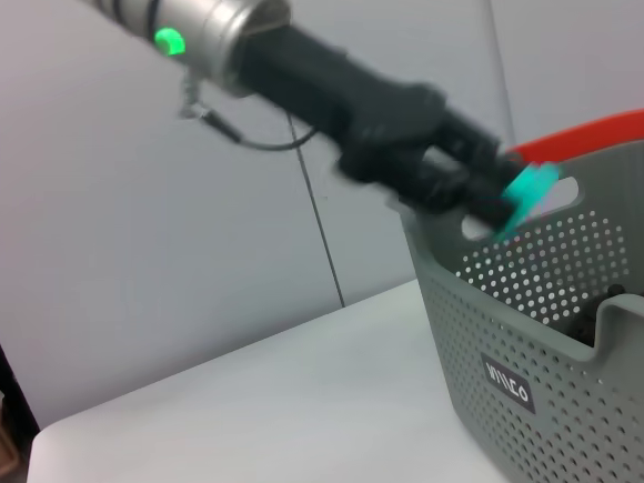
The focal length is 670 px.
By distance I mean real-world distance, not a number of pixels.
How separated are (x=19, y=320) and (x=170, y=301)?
164 mm

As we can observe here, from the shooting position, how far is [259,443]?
60.2 cm

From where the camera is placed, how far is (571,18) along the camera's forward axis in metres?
0.82

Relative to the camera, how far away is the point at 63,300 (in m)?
0.77

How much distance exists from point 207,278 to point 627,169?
475 millimetres

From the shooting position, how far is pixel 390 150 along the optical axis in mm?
425

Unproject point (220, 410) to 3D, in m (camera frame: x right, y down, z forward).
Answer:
(-0.103, 0.171, 0.682)

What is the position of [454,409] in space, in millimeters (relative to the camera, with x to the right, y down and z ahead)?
(107, 136, 542)

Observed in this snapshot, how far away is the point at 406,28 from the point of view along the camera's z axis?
2.575ft

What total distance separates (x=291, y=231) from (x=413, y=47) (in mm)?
261

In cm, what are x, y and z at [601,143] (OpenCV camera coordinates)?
(23.9, -8.4, 57.8)

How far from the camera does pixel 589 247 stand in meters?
0.59

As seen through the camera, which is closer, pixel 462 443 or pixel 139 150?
pixel 462 443

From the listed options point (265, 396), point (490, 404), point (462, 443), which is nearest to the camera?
point (490, 404)

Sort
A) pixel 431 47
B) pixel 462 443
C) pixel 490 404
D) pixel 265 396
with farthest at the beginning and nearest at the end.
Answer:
pixel 431 47 > pixel 265 396 > pixel 462 443 > pixel 490 404

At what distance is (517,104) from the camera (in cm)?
84.7

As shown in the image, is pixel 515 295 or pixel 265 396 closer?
pixel 515 295

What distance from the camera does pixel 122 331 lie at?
2.620 ft

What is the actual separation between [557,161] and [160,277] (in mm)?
462

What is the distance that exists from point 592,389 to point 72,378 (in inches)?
25.43

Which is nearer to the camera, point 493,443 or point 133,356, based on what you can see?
point 493,443

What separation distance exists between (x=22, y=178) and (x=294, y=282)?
0.33m

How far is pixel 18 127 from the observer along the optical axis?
71.4cm
